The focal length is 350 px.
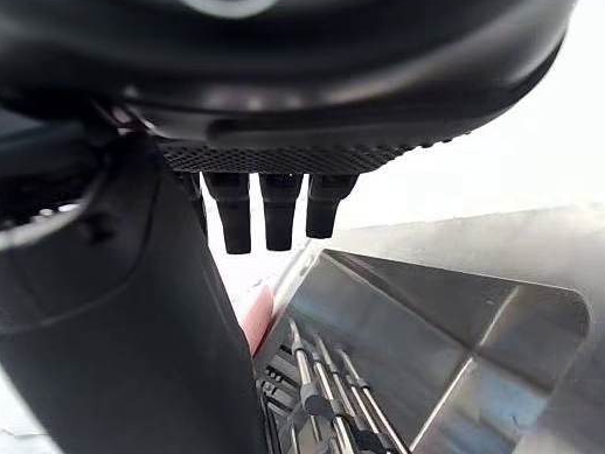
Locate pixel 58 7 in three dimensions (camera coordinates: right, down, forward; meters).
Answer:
(-0.030, -0.027, 0.041)

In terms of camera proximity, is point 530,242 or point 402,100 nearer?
point 402,100

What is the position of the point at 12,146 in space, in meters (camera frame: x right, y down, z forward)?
(-0.042, -0.012, 0.047)

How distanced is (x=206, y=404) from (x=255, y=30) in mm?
65

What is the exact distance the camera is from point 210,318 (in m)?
0.07

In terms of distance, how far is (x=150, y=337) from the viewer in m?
0.06

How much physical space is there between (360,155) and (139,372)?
60 millimetres

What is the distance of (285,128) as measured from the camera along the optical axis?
60mm

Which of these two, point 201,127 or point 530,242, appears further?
point 530,242

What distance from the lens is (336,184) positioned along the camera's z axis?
0.14 m

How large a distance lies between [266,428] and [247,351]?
2.5 cm

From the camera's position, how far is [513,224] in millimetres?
207

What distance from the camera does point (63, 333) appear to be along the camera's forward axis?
0.167ft

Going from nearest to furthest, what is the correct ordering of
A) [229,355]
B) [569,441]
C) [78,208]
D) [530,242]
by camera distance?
[78,208], [229,355], [569,441], [530,242]

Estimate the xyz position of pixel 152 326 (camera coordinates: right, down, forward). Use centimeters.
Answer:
(-2.5, 1.7, 5.7)

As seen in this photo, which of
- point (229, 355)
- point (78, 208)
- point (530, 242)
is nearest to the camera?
point (78, 208)

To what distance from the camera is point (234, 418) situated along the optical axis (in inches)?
2.89

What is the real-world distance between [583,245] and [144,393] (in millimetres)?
191

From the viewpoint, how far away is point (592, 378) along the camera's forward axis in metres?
0.12

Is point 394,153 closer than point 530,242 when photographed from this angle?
Yes

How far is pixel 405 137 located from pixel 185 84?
4.0cm

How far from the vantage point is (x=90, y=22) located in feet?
0.14

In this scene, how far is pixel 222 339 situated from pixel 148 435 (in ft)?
0.07
